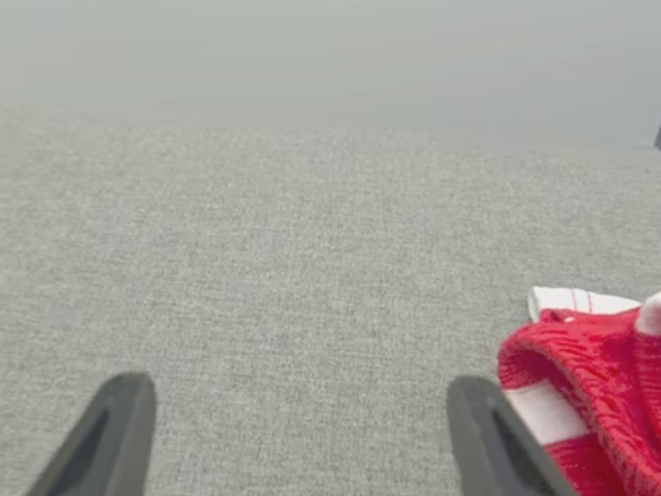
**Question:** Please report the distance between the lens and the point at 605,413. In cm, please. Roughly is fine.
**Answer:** 17 centimeters

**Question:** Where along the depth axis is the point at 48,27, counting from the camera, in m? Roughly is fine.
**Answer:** 0.72 meters

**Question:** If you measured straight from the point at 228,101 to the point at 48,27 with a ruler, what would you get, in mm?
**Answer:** 173 millimeters

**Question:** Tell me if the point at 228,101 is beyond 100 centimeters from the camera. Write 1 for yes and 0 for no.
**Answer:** 0

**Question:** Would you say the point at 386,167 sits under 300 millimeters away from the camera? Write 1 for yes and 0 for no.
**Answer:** 0

